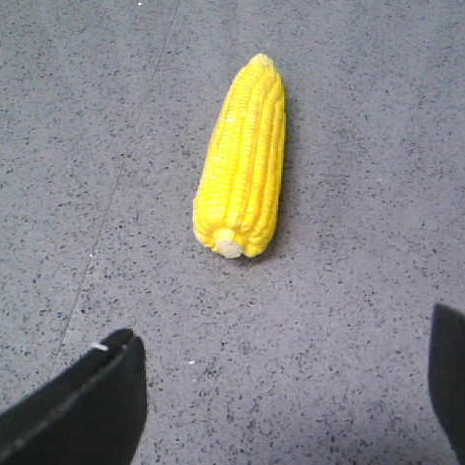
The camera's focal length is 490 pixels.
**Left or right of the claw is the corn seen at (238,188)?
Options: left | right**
left

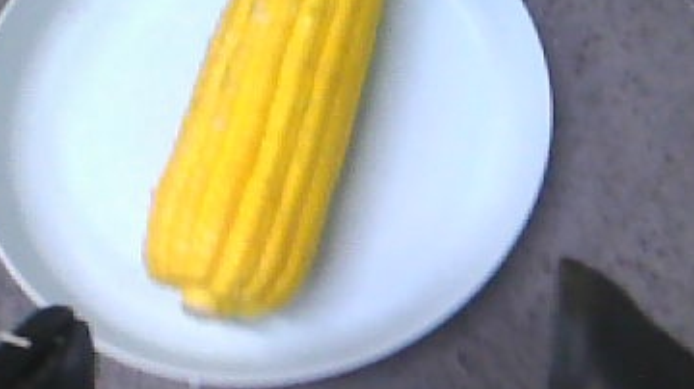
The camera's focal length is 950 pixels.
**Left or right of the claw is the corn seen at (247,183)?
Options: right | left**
left

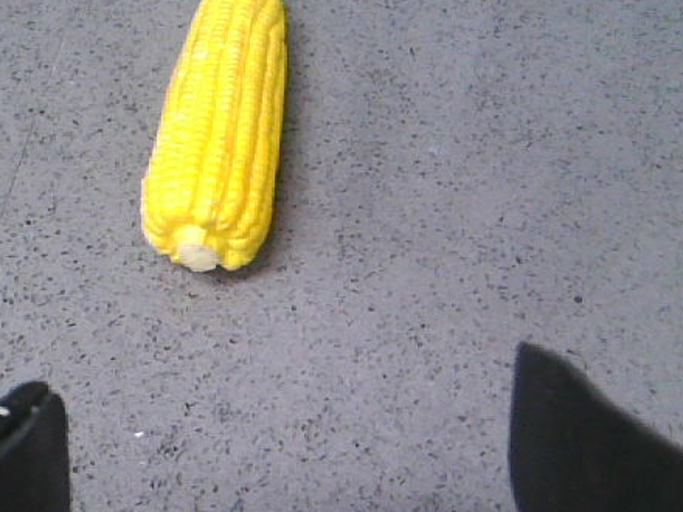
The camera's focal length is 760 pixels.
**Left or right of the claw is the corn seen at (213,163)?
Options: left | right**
left

